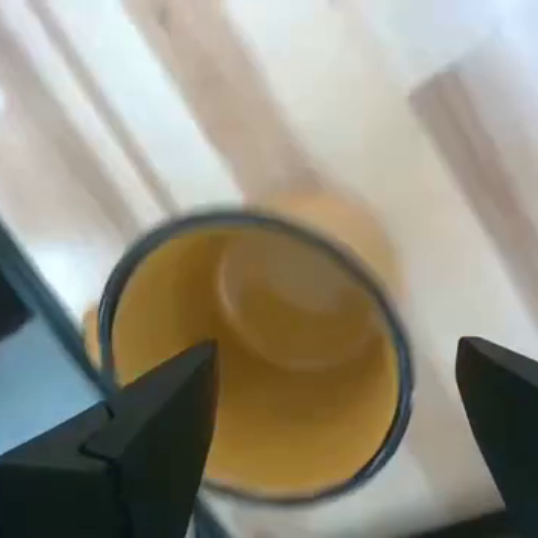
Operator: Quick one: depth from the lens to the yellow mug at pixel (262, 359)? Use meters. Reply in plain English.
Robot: The camera is 0.256 m from the yellow mug at pixel (262, 359).
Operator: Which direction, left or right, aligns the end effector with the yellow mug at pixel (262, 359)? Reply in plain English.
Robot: Left for the yellow mug at pixel (262, 359).
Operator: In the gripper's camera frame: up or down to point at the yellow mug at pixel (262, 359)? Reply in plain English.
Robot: I'd say down.
